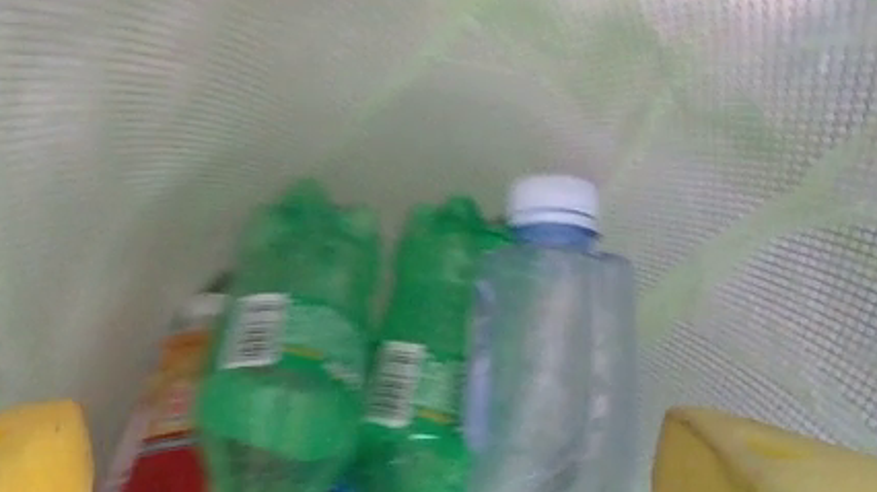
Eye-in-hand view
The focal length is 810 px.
If one person said the green bottle at (412,464) is left of the larger blue-labelled bottle at (548,447) and another said the larger blue-labelled bottle at (548,447) is left of the green bottle at (412,464), which claim would be wrong, the first claim or the second claim?
(A) the first claim
(B) the second claim

(B)

If the photo were rotated 180 degrees, would the larger blue-labelled bottle at (548,447) be to the right or left of the green bottle at (412,464)?
(A) right
(B) left

(B)

